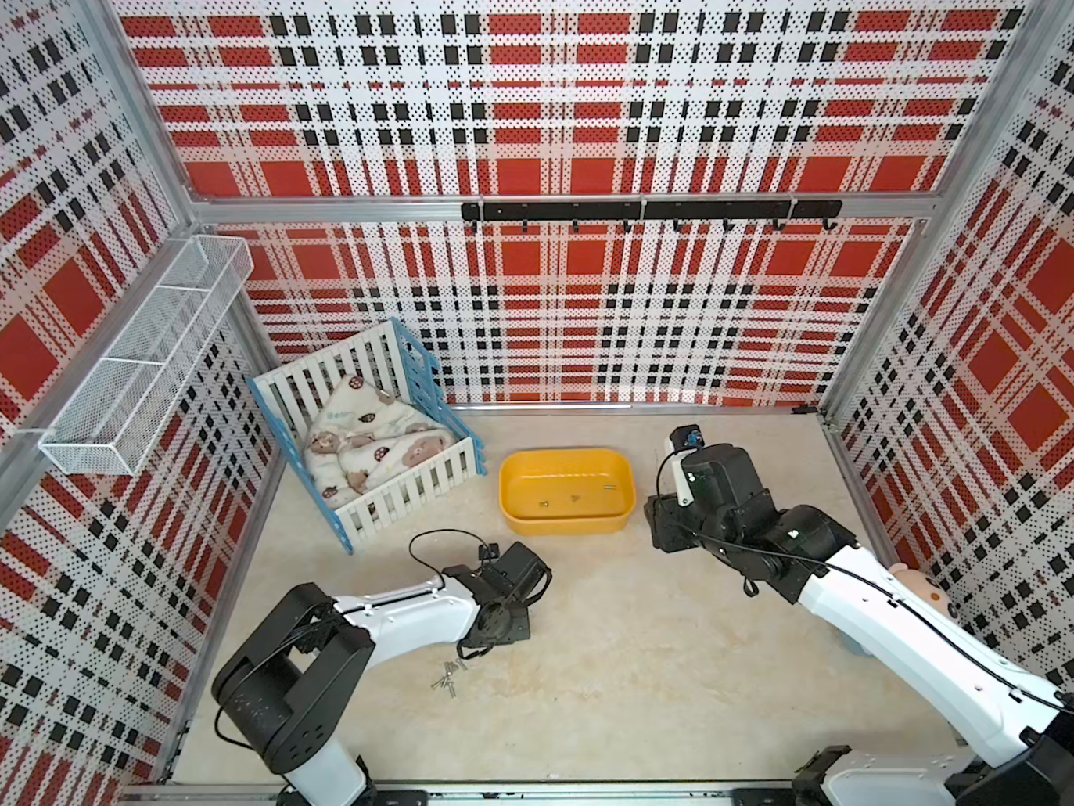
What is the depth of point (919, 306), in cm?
100.1
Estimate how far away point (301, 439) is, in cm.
112.1
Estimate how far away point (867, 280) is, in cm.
104.5
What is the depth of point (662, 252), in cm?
100.6
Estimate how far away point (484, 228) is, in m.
0.969
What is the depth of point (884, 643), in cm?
47.3
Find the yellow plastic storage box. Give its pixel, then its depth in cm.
(544, 491), 108.9 cm
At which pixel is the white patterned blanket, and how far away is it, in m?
(358, 434), 1.167 m
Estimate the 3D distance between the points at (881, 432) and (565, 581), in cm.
68.3
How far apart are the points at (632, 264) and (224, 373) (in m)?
0.769
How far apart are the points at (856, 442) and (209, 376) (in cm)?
126.1
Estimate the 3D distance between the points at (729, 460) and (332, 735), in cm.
43.9
